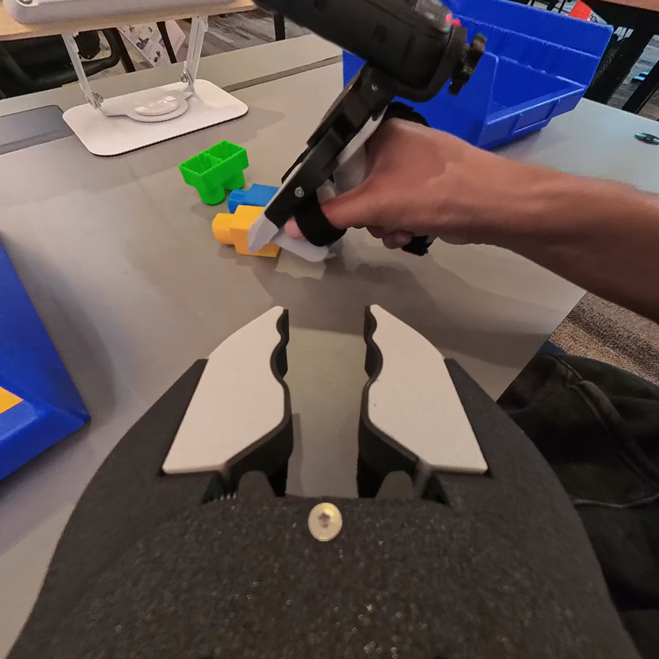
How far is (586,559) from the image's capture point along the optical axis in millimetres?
48

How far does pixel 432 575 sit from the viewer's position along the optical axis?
4.3 centimetres

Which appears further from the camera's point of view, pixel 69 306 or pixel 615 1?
pixel 615 1

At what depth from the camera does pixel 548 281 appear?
25.3cm

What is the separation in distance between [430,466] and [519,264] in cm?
27.4

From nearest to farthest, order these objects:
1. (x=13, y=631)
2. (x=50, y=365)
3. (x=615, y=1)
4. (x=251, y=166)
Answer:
(x=13, y=631)
(x=50, y=365)
(x=251, y=166)
(x=615, y=1)

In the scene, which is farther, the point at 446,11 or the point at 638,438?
the point at 638,438

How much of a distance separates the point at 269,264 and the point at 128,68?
2.59 meters

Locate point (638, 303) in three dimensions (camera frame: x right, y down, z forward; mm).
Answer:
(203, -17, 181)

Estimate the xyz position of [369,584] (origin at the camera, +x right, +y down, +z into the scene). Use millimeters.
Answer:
(6, 39, 42)

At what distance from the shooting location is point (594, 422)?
0.24 m

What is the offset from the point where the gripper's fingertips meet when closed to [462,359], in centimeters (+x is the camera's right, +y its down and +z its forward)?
(10.1, 3.2, 6.6)

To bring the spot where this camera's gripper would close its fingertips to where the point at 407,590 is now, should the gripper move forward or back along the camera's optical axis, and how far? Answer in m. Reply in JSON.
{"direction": "back", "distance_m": 0.102}

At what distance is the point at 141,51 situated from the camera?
5.517 feet

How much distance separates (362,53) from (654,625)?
34.2 centimetres

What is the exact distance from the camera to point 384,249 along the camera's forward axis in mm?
271

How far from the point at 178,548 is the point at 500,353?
229 millimetres

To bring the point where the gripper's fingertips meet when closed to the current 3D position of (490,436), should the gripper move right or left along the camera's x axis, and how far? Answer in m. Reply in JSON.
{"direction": "right", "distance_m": 0.040}

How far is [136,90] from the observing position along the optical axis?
0.45 metres

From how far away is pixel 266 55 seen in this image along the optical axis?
1.839 feet

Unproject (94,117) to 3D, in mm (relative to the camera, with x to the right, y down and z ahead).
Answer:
(-334, -302, 393)

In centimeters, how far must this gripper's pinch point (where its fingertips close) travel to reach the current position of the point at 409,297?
12.1

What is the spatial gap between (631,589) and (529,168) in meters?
0.26

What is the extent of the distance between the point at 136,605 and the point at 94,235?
1.097 ft

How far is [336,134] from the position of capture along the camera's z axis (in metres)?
0.15

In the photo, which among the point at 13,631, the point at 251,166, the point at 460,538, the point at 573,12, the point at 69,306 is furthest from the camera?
the point at 573,12

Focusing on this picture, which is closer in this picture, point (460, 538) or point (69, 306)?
point (460, 538)
